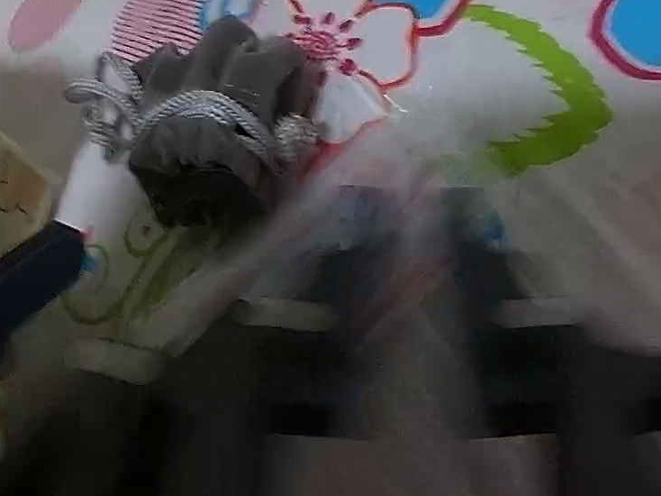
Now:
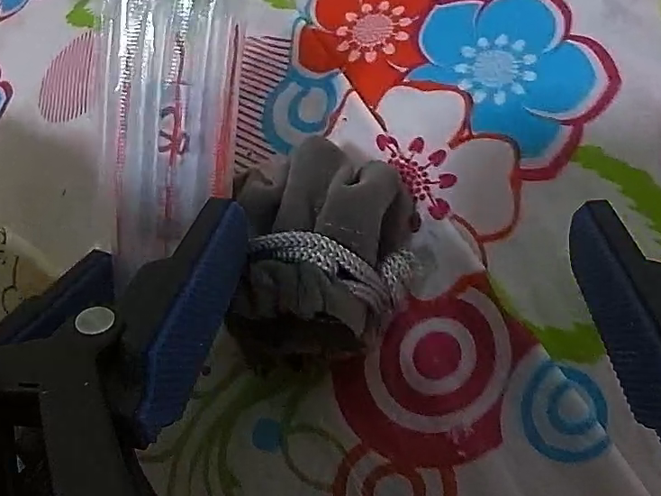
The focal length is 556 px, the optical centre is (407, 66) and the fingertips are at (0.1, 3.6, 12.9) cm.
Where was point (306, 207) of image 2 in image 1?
[210, 74]
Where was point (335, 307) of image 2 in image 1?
[228, 158]
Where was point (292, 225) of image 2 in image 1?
[195, 87]
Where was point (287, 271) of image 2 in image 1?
[188, 126]
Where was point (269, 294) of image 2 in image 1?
[171, 146]
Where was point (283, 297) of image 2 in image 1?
[183, 149]
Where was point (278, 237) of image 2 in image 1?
[182, 97]
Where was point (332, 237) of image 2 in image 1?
[232, 96]
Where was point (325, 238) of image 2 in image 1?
[224, 96]
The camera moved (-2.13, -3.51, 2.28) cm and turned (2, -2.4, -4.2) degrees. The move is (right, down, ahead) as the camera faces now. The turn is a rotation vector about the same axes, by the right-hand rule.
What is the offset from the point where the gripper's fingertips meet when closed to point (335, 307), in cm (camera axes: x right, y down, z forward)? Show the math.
Match in image 1: (228, 158)
Lens distortion: too large to triangulate
Depth ≈ 11.7 cm
Right of the camera ≈ -1.6 cm
Down from the camera ≈ 5.5 cm
From the fingertips = (right, down, depth) - fingertips = (-1.6, 5.5, 11.7) - (0.1, 3.6, 12.9) = (-1.7, 1.9, -1.2) cm
Between the fingers? maybe
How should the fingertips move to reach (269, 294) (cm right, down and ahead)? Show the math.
Match in image 1: (171, 146)
Lens distortion: too large to triangulate
Depth ≈ 11.7 cm
Right of the camera ≈ -3.1 cm
Down from the camera ≈ 5.2 cm
From the fingertips = (right, down, depth) - fingertips = (-3.1, 5.2, 11.7) - (0.1, 3.6, 12.9) = (-3.2, 1.6, -1.2) cm
Between the fingers? maybe
